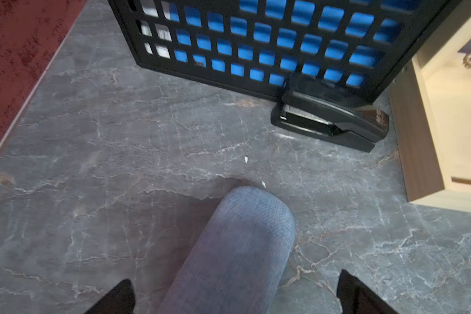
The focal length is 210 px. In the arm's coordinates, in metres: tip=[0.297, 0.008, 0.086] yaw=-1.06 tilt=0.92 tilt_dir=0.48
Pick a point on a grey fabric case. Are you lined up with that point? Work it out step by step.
Grey fabric case: pixel (226, 268)
Spot straight below the gripper: (236, 285)
Error right in the picture ~ -0.006 m
Error up in the picture ~ 0.009 m
Picture right, in the arm's axes = (cos(yaw), sin(yaw)) = (cos(-1.06), sin(-1.06)) = (0.489, -0.872)
Picture up, in the arm's axes = (-sin(yaw), cos(yaw)) = (0.872, 0.489)
Move = error right * picture right + error up * picture up = -0.006 * (0.489, -0.872) + 0.009 * (0.872, 0.489) = (0.005, 0.010) m
Goal = tip + move = (0.297, 0.008) + (0.005, 0.010) = (0.302, 0.018) m
Length of the move = sqrt(0.005**2 + 0.010**2) = 0.011 m
Lined up (within 0.02 m)? 0.011 < 0.02, so yes
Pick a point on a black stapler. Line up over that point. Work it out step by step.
Black stapler: pixel (330, 125)
Spot straight below the gripper: (236, 285)
Error right in the picture ~ 0.092 m
Error up in the picture ~ 0.128 m
Picture right, in the arm's axes = (cos(yaw), sin(yaw)) = (cos(-1.06), sin(-1.06)) = (0.489, -0.872)
Picture up, in the arm's axes = (-sin(yaw), cos(yaw)) = (0.872, 0.489)
Move = error right * picture right + error up * picture up = 0.092 * (0.489, -0.872) + 0.128 * (0.872, 0.489) = (0.157, -0.018) m
Goal = tip + move = (0.297, 0.008) + (0.157, -0.018) = (0.454, -0.010) m
Length of the move = sqrt(0.157**2 + (-0.018)**2) = 0.158 m
Lined up already (within 0.02 m)? 0.158 >= 0.02, so no
